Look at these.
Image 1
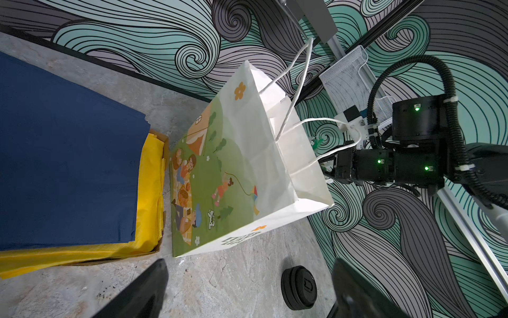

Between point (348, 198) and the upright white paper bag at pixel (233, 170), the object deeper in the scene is point (348, 198).
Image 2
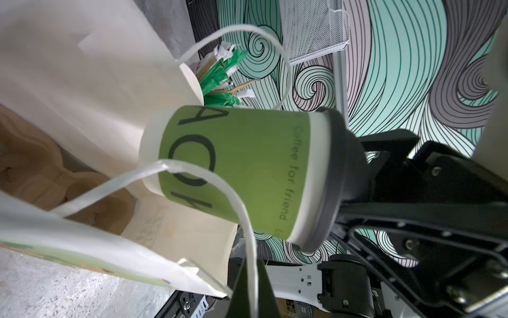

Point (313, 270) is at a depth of 34 centimeters.
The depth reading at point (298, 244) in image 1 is 60 centimeters.
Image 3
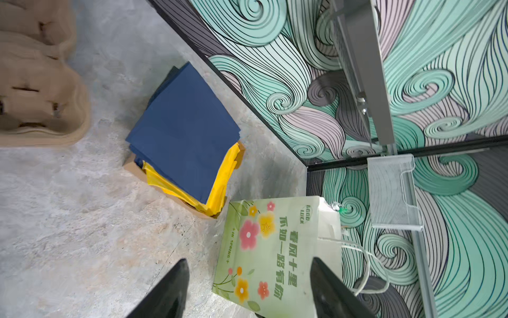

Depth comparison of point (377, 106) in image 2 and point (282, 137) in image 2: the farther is point (377, 106) in image 2.
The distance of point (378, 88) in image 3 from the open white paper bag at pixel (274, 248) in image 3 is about 38 centimeters.
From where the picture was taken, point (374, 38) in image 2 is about 47 centimeters away.
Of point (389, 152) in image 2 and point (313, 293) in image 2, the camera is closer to point (389, 152) in image 2.
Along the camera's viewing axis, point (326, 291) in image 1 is 59 centimeters out.
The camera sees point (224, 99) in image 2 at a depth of 31 centimeters.
